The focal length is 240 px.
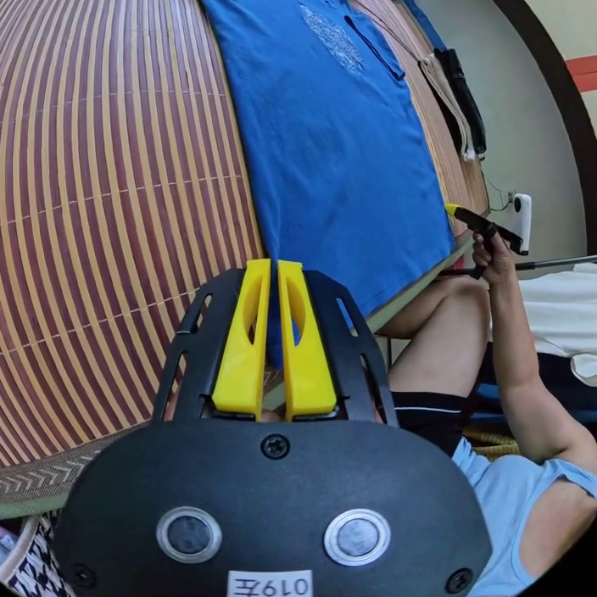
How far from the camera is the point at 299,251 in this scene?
0.330 metres

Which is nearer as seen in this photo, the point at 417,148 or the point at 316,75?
the point at 316,75

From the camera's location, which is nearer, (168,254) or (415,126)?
(168,254)

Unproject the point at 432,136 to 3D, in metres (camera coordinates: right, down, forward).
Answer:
(0.565, -0.618, 0.733)

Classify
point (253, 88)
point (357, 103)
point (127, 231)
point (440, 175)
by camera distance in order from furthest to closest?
point (440, 175), point (357, 103), point (253, 88), point (127, 231)

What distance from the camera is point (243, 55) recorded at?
22.1 cm

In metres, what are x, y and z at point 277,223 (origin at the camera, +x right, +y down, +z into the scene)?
(-0.026, -0.096, 0.294)

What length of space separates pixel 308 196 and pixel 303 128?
0.119 meters

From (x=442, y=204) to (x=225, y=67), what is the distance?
787mm

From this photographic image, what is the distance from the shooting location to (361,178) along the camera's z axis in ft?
1.394

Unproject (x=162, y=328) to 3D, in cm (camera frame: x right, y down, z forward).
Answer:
(-13.7, 3.4, 21.7)

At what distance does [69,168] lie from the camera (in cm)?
13.2

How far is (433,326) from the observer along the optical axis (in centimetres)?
90.6

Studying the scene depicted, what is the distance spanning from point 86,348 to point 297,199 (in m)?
0.317

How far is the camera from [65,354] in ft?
0.505

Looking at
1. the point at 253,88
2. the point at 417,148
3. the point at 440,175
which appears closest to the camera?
the point at 253,88

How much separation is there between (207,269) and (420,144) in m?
0.804

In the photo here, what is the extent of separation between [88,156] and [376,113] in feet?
2.032

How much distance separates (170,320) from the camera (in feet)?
0.728

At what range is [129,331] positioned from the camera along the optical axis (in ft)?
0.641

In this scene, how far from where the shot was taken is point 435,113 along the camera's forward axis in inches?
32.68

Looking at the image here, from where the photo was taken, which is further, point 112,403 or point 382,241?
point 382,241

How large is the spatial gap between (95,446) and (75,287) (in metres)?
0.177
